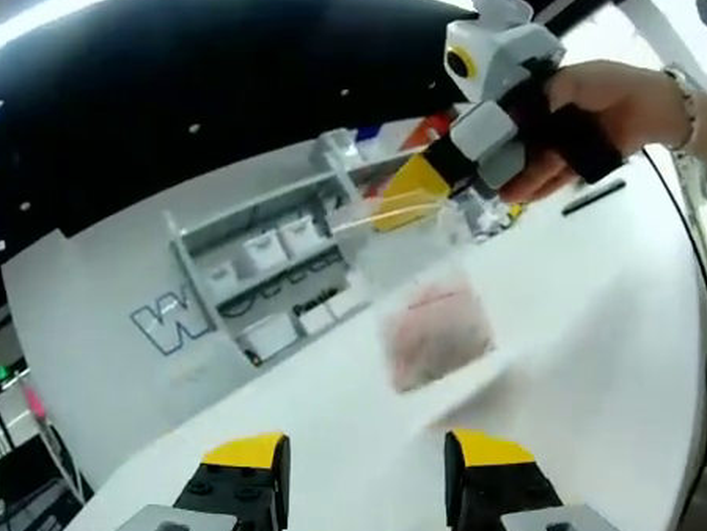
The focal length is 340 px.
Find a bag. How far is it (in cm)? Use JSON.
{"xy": [434, 325], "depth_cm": 19.9}
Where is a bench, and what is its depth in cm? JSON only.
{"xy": [327, 432], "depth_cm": 30.0}
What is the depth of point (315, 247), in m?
2.909
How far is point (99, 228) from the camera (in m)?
2.539
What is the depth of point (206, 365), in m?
2.808
